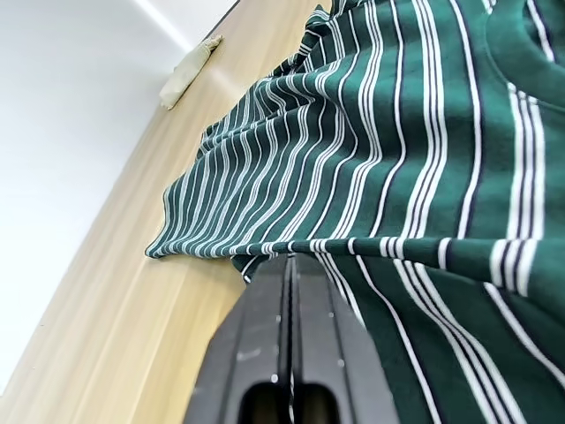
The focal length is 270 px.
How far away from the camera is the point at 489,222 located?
114mm

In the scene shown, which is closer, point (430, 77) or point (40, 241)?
point (430, 77)

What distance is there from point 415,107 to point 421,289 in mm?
105

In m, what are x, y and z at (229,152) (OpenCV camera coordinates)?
(-0.064, -0.087, 0.302)

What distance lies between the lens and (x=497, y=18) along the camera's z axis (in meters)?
0.144

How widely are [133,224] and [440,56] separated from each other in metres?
0.463

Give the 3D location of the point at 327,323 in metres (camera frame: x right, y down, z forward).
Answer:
(0.009, 0.020, 0.058)

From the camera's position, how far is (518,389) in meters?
0.098

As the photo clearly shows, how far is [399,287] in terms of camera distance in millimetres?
87

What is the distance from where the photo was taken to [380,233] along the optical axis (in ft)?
0.459

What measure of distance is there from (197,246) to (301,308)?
0.218 m

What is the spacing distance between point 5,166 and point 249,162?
1.941 feet

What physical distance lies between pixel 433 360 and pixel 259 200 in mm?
173

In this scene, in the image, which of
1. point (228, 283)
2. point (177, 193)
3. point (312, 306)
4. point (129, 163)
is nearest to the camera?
point (312, 306)

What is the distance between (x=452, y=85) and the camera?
141 mm

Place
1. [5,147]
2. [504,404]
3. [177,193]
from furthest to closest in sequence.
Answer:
[5,147] → [177,193] → [504,404]

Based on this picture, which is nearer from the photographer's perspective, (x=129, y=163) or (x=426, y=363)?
(x=426, y=363)

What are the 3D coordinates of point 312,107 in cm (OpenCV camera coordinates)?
(2.2, -10.0, 21.9)

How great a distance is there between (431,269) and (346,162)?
4.26 inches

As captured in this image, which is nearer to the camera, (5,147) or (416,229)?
(416,229)

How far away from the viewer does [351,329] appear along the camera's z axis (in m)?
0.056

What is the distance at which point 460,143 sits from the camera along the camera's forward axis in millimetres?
133

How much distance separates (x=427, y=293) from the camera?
0.286 ft
